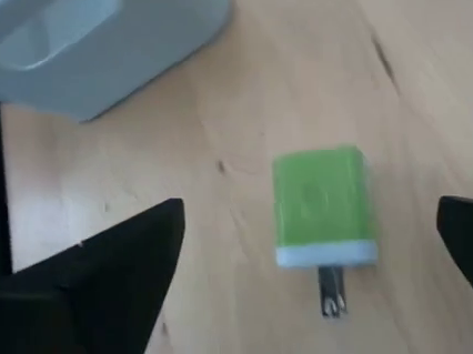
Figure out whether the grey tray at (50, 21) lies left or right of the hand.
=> left
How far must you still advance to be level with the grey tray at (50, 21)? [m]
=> 0.163 m
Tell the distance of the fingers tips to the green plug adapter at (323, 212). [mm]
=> 6 mm
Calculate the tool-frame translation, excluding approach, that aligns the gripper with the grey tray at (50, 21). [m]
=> 0.168 m left, then 0.053 m up
